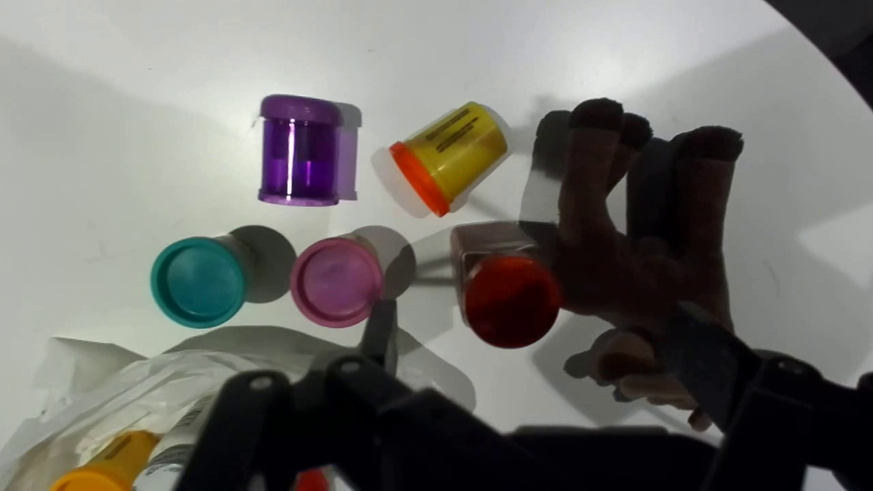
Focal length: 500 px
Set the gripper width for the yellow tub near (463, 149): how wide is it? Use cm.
roughly 3.9 cm
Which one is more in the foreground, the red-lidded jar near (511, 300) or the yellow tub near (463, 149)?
the red-lidded jar
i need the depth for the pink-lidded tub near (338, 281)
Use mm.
roughly 279 mm
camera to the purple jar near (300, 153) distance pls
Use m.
roughly 0.274 m
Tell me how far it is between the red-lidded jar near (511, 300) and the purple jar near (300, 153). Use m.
roughly 0.141 m
